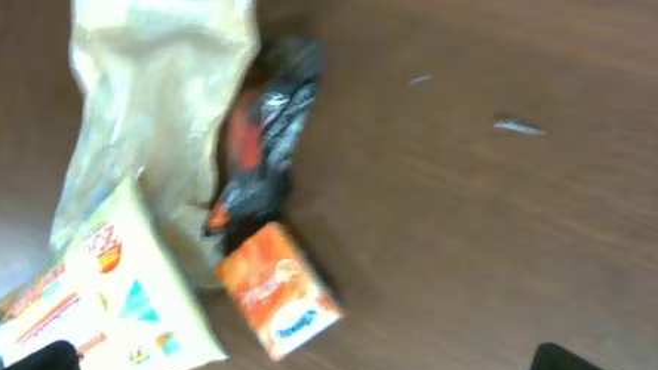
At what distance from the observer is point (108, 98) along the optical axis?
1.197 feet

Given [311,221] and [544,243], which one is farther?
[311,221]

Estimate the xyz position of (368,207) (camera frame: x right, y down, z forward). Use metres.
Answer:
(0.026, 0.016, 0.327)

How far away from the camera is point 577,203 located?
295mm

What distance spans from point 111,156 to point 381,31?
21.9 centimetres

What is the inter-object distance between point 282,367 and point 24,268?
24.6 cm

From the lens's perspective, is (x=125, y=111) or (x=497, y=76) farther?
(x=125, y=111)

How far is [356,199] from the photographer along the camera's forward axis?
32.9 centimetres

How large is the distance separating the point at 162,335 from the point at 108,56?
21.4 centimetres

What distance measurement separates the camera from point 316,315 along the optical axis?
301 millimetres

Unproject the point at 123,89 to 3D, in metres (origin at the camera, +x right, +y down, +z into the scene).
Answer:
(-0.156, -0.073, 0.356)

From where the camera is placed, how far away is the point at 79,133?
39.4cm

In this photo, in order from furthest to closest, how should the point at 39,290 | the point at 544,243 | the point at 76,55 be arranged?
1. the point at 76,55
2. the point at 39,290
3. the point at 544,243

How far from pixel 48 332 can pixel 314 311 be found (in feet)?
0.65

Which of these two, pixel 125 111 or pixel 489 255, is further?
pixel 125 111

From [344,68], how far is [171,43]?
0.411 feet

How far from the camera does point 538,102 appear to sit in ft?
1.00

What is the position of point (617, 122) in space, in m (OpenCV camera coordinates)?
(0.170, -0.037, 0.294)

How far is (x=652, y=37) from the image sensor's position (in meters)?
0.29

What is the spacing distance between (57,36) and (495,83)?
1.194 feet

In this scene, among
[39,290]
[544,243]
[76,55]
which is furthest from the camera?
[76,55]

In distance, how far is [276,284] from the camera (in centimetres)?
30.8

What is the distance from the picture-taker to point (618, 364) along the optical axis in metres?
0.28
